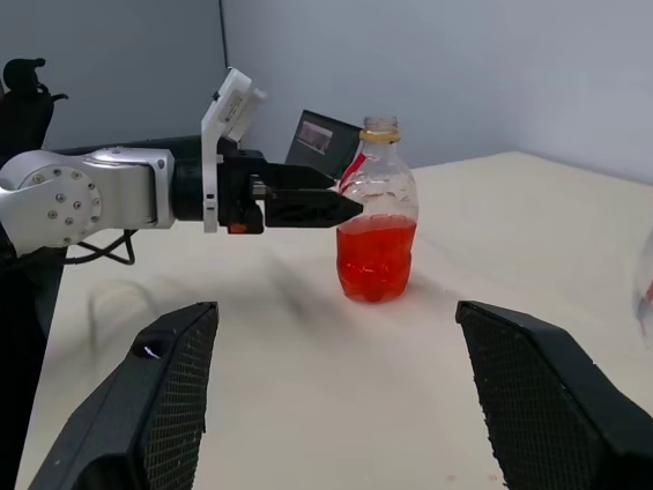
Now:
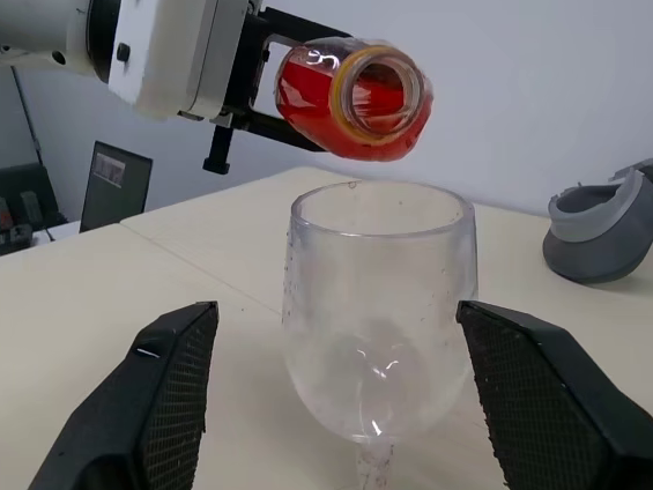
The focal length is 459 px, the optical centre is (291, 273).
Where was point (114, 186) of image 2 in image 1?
[318, 153]
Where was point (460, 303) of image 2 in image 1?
on the gripper
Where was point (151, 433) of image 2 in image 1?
on the gripper
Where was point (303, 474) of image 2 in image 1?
hidden
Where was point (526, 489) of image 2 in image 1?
on the gripper
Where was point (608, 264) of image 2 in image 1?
out of view
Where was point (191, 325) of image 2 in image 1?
on the gripper
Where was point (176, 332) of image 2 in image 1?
on the gripper
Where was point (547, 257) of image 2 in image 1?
out of view
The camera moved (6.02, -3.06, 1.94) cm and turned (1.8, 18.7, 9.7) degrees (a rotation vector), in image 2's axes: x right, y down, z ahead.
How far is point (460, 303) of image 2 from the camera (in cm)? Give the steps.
Match in image 1: it moves with the camera, so can't triangulate
Depth ≈ 10.6 cm
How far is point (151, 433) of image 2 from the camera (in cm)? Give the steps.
Match in image 1: it moves with the camera, so can't triangulate
Depth ≈ 6.2 cm
